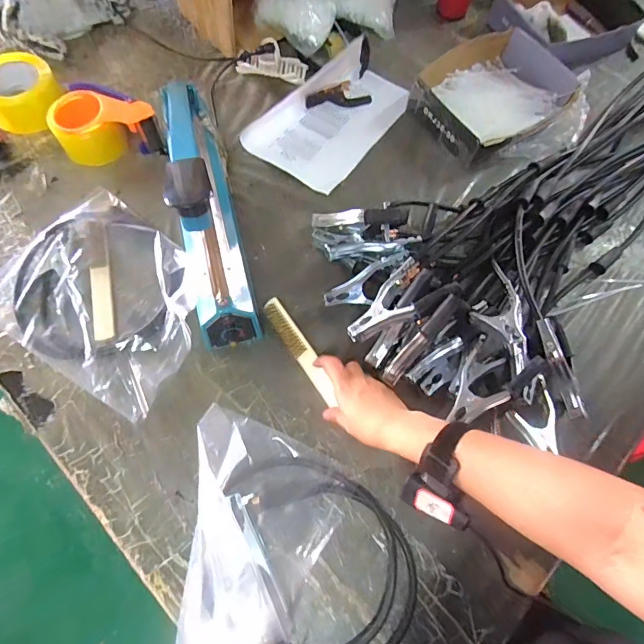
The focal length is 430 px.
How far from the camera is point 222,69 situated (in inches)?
30.85

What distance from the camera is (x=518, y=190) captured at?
25.76 inches

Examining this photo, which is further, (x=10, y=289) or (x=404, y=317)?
(x=10, y=289)

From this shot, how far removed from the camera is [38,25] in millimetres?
756

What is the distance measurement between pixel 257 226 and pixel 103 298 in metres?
0.242

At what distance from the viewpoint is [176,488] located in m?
0.515

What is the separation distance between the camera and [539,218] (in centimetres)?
63.9

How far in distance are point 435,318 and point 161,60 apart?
2.313ft

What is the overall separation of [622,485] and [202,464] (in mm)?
395

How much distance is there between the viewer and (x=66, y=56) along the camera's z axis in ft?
2.567

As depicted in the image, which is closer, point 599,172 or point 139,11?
point 599,172

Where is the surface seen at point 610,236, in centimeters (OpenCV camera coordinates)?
(46.5, -13.8, 69.3)

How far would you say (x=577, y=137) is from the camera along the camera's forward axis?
733mm

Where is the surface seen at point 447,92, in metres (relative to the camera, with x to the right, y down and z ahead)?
(0.216, -0.393, 0.738)

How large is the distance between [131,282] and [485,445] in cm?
49.9

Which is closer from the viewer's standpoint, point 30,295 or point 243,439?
point 243,439

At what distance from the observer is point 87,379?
1.769 ft

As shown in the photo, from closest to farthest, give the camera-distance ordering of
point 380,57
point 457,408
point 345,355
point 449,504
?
point 449,504, point 457,408, point 345,355, point 380,57

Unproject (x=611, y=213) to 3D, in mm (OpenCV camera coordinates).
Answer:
(472, -177, 700)

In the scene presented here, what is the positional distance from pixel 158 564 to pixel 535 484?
0.405 metres

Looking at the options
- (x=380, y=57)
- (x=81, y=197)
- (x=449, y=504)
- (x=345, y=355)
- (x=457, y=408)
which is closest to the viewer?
(x=449, y=504)

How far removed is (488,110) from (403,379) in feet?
1.696

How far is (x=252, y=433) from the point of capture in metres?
0.534
